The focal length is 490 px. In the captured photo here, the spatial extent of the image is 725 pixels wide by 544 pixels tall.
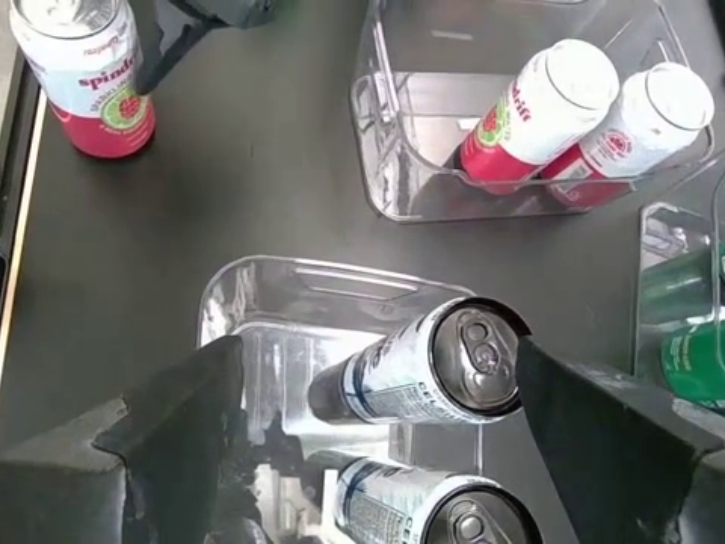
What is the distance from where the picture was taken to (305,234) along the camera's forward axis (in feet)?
1.260

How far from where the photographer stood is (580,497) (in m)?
0.085

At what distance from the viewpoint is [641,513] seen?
2.76 inches

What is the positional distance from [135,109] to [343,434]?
0.266 m

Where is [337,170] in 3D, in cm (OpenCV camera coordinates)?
(-2.1, -8.5, 40.8)

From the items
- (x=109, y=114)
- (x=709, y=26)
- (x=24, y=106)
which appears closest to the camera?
(x=109, y=114)

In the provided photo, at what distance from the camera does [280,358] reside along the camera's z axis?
350mm

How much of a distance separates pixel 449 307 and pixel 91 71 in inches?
9.30

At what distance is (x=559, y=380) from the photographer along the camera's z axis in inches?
3.52

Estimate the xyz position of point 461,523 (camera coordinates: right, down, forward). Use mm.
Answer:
(39, 99, 194)

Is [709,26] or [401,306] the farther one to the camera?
[709,26]

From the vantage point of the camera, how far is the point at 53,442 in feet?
0.193

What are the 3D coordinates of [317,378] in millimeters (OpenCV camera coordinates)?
(-33, 77, 354)

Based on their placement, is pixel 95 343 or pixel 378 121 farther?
pixel 378 121

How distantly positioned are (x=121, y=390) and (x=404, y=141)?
0.824ft

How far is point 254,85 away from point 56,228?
19.5cm

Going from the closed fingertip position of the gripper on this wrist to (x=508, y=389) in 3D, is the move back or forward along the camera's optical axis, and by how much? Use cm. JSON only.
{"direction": "forward", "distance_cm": 10.8}

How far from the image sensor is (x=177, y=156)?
0.374 m

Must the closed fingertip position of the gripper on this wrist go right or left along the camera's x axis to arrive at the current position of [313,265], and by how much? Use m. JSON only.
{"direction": "left", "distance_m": 0.032}

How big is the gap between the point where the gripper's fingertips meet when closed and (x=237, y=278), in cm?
17.4

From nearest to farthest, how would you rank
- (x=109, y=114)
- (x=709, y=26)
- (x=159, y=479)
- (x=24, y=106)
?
1. (x=159, y=479)
2. (x=109, y=114)
3. (x=24, y=106)
4. (x=709, y=26)

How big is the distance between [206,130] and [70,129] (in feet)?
0.328

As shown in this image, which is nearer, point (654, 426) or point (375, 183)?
point (654, 426)

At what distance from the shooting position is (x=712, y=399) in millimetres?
396

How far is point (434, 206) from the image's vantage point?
0.408m

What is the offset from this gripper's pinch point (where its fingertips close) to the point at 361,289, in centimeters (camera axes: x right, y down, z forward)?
(-0.5, -0.9, 18.3)

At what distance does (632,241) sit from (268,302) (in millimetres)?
351
